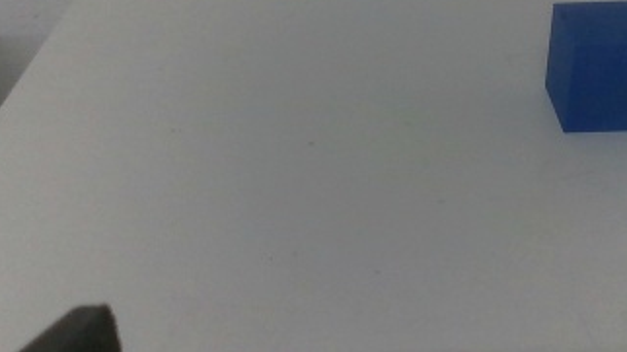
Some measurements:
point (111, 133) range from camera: 484 millimeters.
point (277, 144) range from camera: 464 millimeters.
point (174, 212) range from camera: 420 millimeters.
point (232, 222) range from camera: 411 millimeters.
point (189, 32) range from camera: 593 millimeters.
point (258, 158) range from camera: 454 millimeters.
